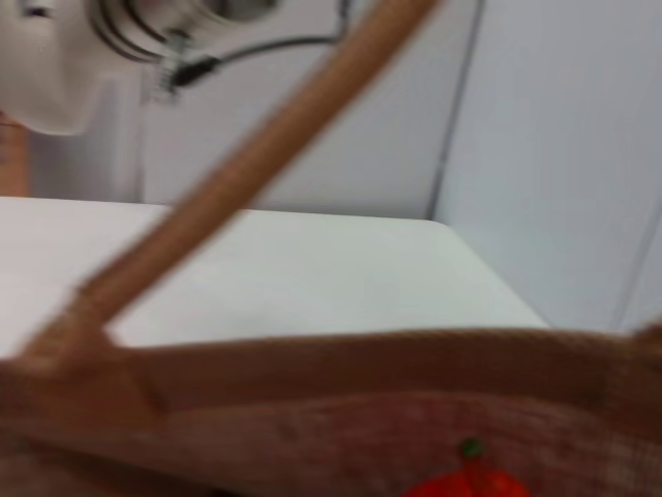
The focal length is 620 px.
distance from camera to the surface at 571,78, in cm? 60.8 cm
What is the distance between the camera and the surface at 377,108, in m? 0.798 m
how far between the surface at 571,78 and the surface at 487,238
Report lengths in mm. 209 mm
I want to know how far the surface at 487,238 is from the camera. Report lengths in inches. 29.3 in
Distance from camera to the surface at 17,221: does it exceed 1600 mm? no
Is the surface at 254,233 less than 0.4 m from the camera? no
